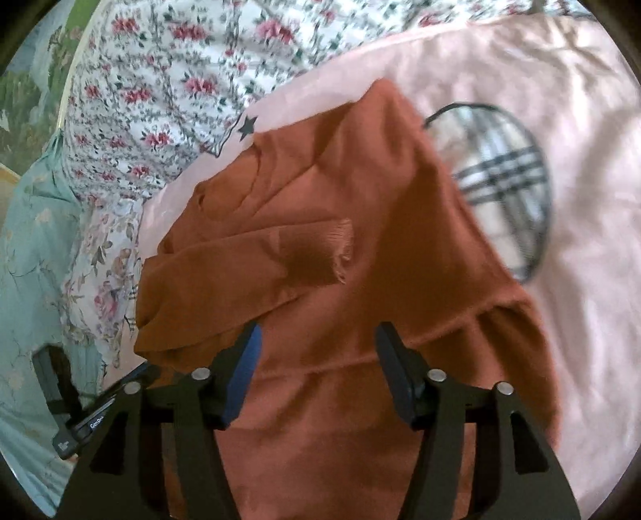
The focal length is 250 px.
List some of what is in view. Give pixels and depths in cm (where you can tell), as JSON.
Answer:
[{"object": "pink sheet", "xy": [561, 120]}, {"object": "pale blue floral cloth", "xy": [28, 260]}, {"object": "small rust-orange knit sweater", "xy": [380, 248], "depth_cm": 16.8}, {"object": "ribbed cuff", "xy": [320, 252], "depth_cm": 17.8}, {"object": "floral quilt", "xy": [168, 80], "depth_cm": 23.2}]

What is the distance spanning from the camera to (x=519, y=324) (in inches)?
3.94

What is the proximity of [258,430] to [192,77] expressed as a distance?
43.6cm

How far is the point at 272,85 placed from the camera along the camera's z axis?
0.28 metres

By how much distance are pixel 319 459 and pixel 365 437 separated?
45mm

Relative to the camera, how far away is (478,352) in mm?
110

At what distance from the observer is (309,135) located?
227 mm

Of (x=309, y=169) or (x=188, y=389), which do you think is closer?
(x=188, y=389)

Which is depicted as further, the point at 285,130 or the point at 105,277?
the point at 105,277

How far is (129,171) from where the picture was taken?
398 mm

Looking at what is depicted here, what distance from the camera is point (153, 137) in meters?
0.32

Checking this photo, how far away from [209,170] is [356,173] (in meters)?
0.27

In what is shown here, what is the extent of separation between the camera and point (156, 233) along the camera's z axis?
0.41 m

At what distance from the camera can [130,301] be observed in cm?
46.7

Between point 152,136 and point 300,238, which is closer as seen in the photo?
point 300,238

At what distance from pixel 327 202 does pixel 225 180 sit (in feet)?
0.54

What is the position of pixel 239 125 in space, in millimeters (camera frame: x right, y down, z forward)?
(-118, -211, 315)

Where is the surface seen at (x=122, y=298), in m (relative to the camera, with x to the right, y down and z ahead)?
(-0.497, 0.084, 0.479)
